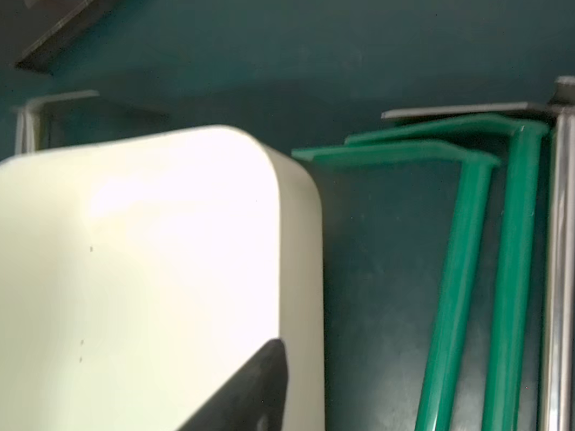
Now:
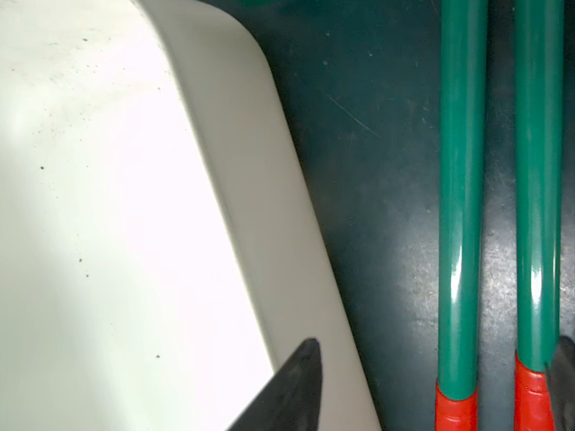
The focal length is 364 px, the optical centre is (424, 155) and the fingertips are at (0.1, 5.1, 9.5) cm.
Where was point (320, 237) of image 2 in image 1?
[323, 358]
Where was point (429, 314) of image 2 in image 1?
out of view
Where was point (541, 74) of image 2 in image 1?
[516, 258]
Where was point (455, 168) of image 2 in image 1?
[447, 316]
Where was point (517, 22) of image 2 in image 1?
[503, 221]
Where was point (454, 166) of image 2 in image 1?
[446, 314]
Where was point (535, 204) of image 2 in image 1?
[503, 357]
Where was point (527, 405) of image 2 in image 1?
out of view
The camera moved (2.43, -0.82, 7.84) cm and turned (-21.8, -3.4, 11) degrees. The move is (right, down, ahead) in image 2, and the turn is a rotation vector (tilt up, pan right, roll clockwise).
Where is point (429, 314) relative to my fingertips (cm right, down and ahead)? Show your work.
Same point in image 1: out of view, so can't triangulate
Depth by eye ≈ 22.7 cm
Right of the camera ≈ 0.3 cm
Down from the camera ≈ 9.3 cm
Offset = (right, down, depth) - fingertips = (0.3, 9.3, 22.7) - (0.1, 5.1, 9.5) = (0.2, 4.2, 13.2) cm
Between the fingers? no
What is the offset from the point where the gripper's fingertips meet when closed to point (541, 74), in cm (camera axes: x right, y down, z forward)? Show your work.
Same point in image 1: (516, 258)
Lens distortion: small, but non-square pixels can throw off triangulation
Depth by eye ≈ 16.6 cm
Right of the camera ≈ 5.3 cm
Down from the camera ≈ -3.5 cm
Offset = (right, down, depth) - fingertips = (5.3, -3.5, 16.6) - (0.1, 5.1, 9.5) = (5.2, -8.6, 7.1) cm
Between the fingers? no
